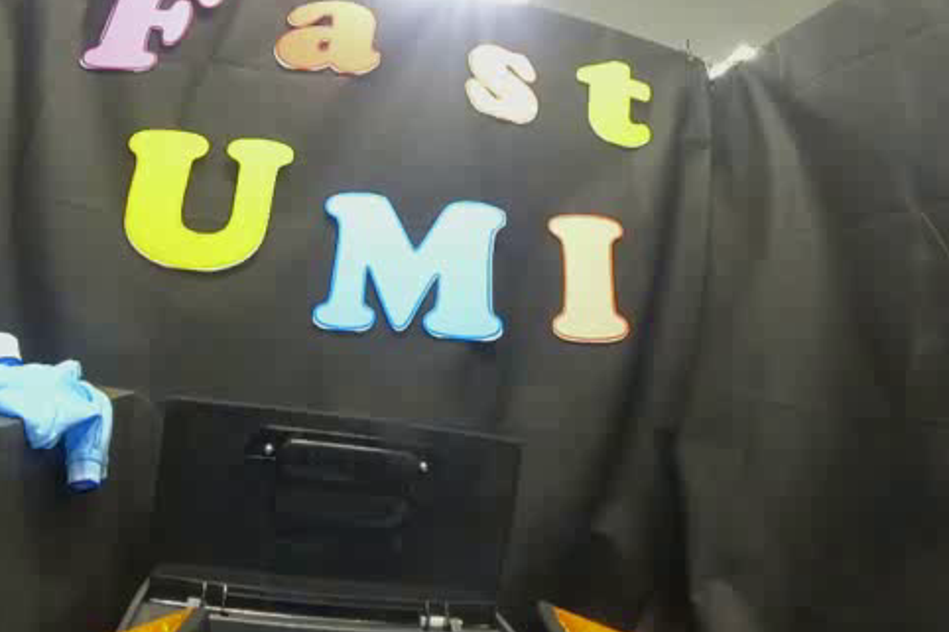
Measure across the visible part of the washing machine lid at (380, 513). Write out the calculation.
Real span ≈ 36.5 cm
Edge pixels: (155, 488), (509, 528)
Apparent span = sqrt((509 - 155)^2 + (528 - 488)^2) = 356 px
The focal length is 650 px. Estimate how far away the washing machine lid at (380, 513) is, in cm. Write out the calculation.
Depth = focal length * real span / apparent span = 650 * 36.5 / 356 = 66.6 cm
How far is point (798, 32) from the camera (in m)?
1.03
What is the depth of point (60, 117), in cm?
107.4
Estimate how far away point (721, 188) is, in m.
1.23
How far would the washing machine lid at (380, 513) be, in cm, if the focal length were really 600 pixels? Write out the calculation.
Depth = focal length * real span / apparent span = 600 * 36.5 / 356 = 61.5 cm
